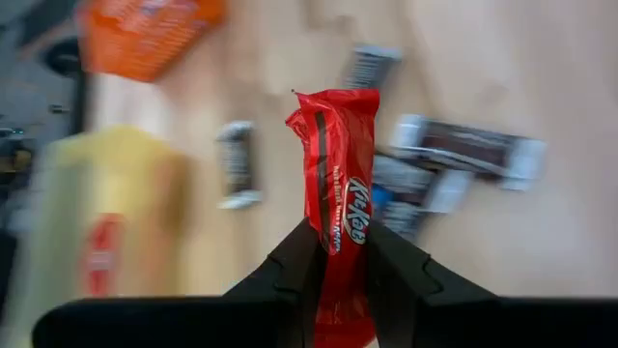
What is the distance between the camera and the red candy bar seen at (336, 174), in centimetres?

9.6 centimetres.

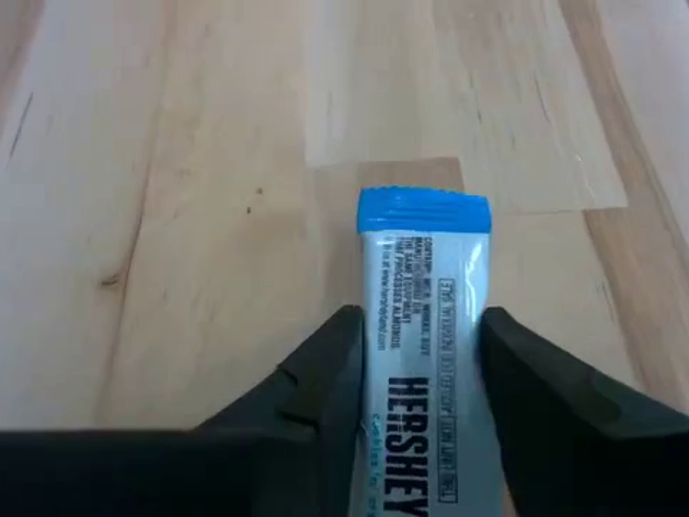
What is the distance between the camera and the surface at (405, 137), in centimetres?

11.9 centimetres.

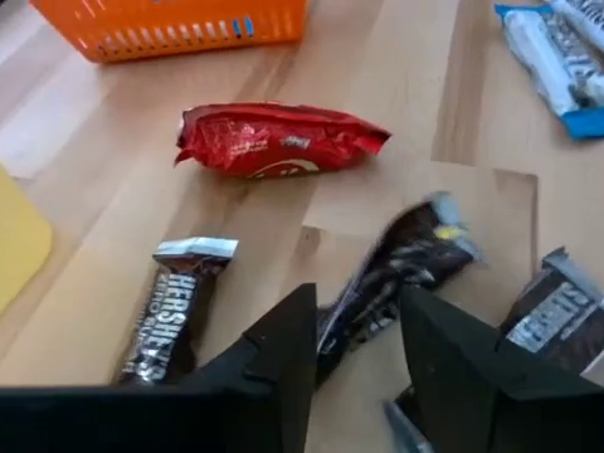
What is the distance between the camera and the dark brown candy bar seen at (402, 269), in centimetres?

13.0 centimetres.

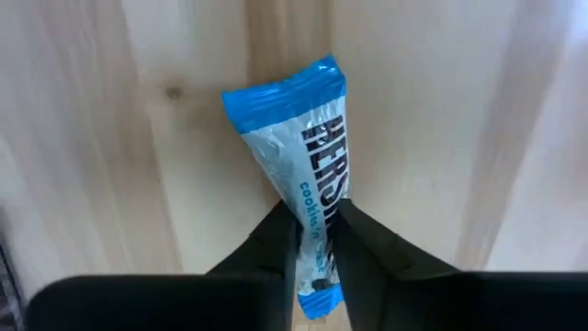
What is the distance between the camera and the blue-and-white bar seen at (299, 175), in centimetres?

8.4 centimetres.

